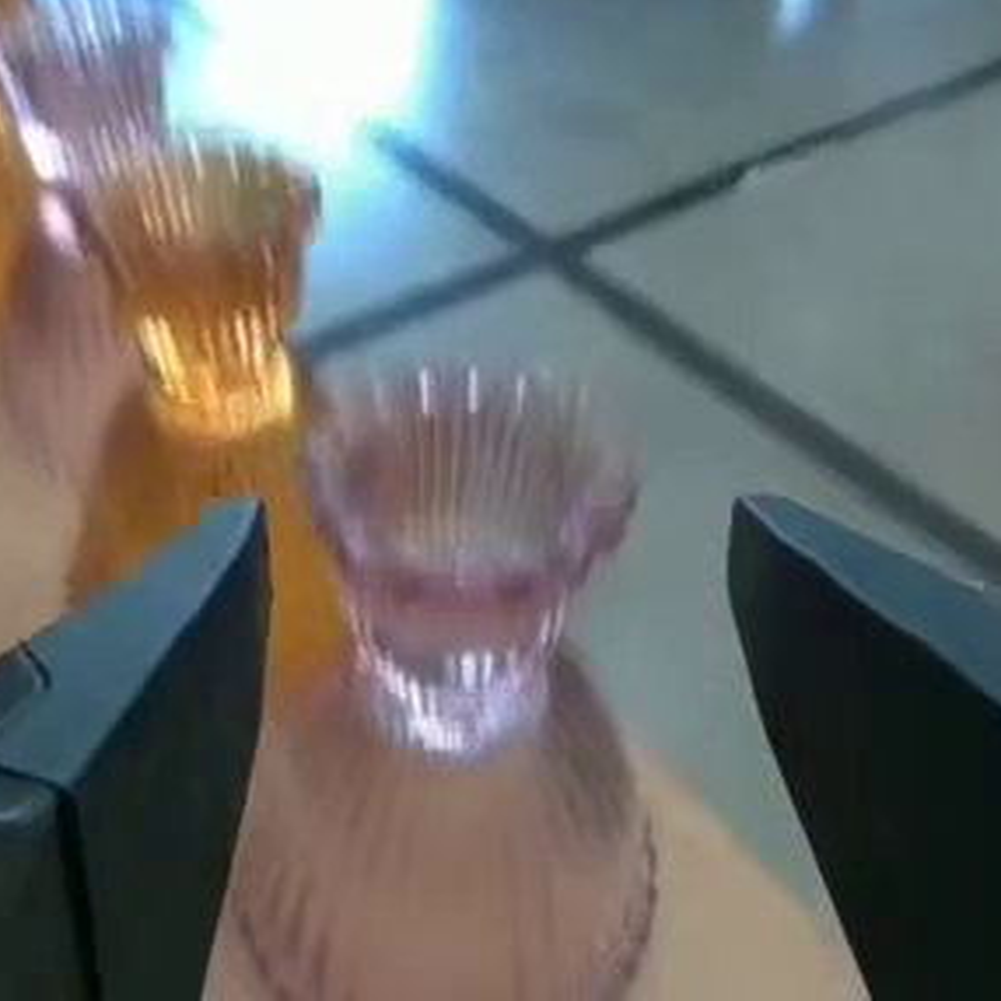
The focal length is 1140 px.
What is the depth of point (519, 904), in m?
0.150
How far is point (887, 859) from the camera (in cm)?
8.0
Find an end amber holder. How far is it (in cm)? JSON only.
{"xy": [194, 208], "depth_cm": 17.4}
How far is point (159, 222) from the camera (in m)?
0.172
